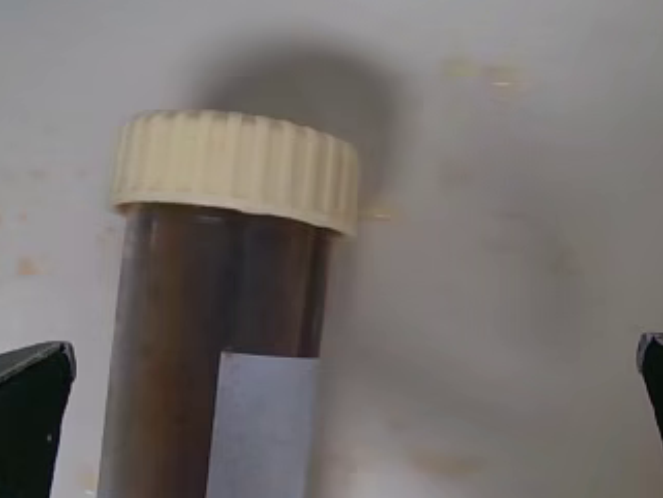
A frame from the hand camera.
Which one is more in the foreground, the surface at (253, 261) or the surface at (46, 306)? The surface at (253, 261).
Guess how far the surface at (306, 379) is from the lens. (Unit: mm) 120mm.
Does the surface at (294, 416) sit beyond the 200mm mark from the camera? Yes or no? No.
Please report the distance between the lens and the surface at (449, 207). (Unit: mm) 137mm.
